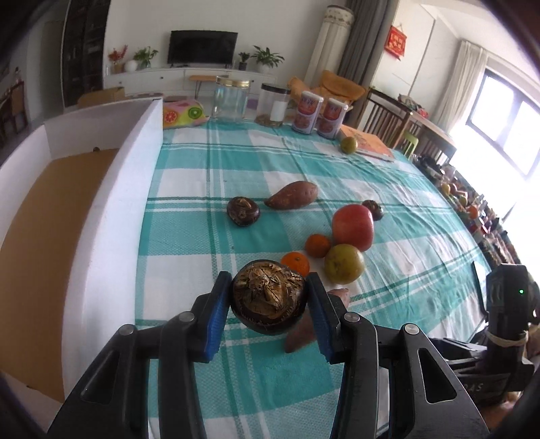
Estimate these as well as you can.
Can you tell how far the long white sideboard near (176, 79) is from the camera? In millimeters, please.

1979 millimeters

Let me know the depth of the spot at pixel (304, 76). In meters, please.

2.415 meters

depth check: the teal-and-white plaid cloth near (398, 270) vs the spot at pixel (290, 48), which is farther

the spot at pixel (290, 48)

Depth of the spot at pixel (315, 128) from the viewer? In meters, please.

0.622 meters

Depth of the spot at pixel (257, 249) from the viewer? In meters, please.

0.254 meters

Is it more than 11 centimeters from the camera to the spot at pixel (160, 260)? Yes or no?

yes

